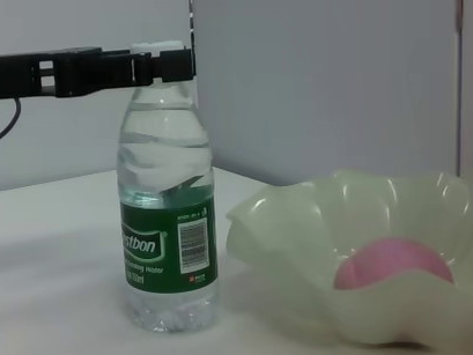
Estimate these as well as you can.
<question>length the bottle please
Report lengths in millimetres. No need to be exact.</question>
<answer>153 mm</answer>
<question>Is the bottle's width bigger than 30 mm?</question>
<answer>Yes</answer>
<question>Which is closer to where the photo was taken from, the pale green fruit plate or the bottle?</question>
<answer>The bottle</answer>
